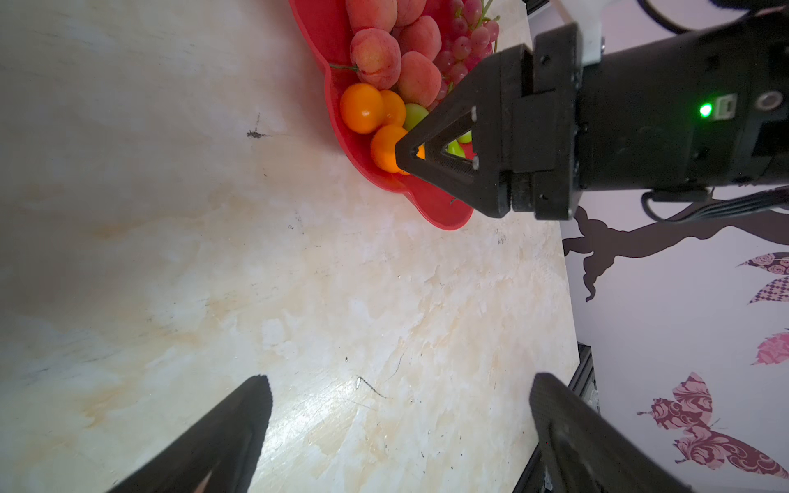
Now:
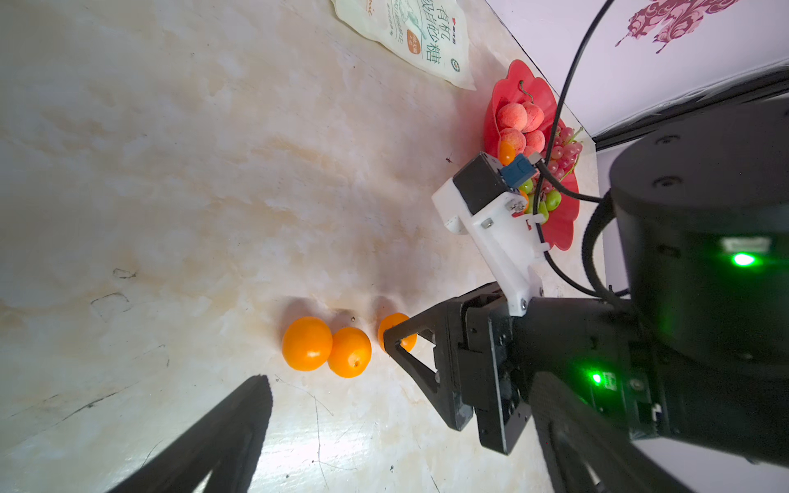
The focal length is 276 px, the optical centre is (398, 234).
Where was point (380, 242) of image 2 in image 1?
[103, 393]
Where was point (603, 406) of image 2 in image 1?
moved
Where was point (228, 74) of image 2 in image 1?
out of view
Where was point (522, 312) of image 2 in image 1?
moved
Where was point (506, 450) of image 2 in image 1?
moved
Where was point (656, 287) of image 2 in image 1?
moved
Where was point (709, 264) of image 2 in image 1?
moved
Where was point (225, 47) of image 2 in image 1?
out of view
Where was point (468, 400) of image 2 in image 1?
moved
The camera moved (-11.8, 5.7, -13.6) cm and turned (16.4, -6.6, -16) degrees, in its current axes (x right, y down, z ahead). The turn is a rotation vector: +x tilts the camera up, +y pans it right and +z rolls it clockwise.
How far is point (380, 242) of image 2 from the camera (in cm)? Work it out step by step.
Same point in image 1: (103, 393)
Lens distortion: small, but non-square pixels can throw off triangulation
Estimated depth ≈ 25.4 cm
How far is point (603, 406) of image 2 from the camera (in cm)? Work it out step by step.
Same point in image 1: it moved, so can't triangulate
Estimated depth ≈ 12.5 cm
